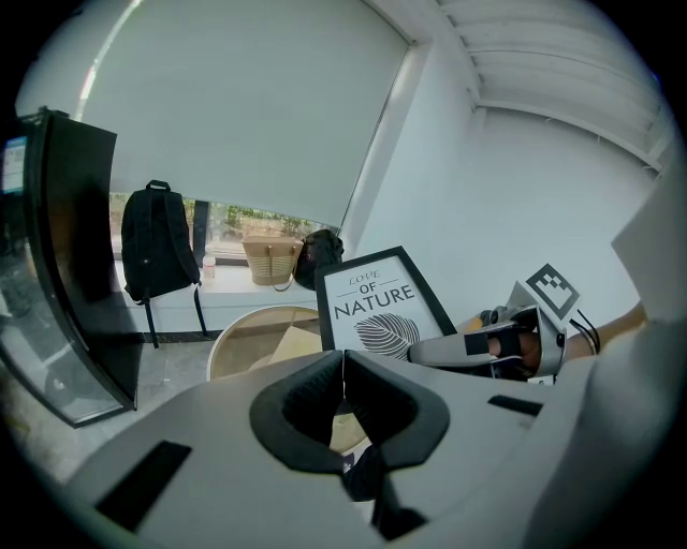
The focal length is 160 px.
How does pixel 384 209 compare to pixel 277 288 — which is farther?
pixel 384 209

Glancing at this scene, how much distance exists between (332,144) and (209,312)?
1276 millimetres

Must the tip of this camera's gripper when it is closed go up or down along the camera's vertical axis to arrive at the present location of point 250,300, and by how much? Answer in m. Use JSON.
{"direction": "down", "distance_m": 0.106}

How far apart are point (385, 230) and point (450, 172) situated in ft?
3.466

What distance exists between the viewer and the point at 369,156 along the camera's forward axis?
107.9 centimetres

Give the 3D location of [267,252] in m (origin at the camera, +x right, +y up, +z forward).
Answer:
(-0.420, 0.118, 0.854)

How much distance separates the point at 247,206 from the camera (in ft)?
2.678

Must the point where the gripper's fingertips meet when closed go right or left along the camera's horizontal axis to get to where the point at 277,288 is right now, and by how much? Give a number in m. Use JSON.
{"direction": "left", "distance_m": 0.417}

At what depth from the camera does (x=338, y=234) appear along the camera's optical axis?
4.305 feet

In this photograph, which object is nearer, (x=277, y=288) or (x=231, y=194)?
(x=231, y=194)

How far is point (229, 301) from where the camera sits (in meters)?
0.792

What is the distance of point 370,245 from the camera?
122.2cm

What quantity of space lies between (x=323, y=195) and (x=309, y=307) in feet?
2.634

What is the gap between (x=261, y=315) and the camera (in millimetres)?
655

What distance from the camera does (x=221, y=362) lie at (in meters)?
0.410

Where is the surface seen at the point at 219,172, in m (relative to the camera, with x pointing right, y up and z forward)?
(-0.643, 0.529, 0.643)

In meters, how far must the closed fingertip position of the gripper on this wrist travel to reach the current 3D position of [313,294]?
1.046

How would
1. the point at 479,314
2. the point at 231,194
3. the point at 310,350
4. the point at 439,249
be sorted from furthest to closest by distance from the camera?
the point at 439,249 > the point at 479,314 > the point at 231,194 > the point at 310,350

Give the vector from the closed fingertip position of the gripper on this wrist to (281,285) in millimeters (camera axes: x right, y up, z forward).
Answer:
(-403, -25, 896)

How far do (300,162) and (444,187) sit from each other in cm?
144.9

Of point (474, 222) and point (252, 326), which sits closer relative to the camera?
point (252, 326)

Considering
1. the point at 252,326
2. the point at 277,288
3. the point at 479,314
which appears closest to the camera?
the point at 252,326

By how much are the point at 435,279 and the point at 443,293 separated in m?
0.186

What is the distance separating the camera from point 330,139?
0.879 meters

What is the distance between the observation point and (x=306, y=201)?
1.007m

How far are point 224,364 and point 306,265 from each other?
681 millimetres

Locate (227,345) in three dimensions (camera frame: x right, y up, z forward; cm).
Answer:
(-40.3, -25.1, 46.7)
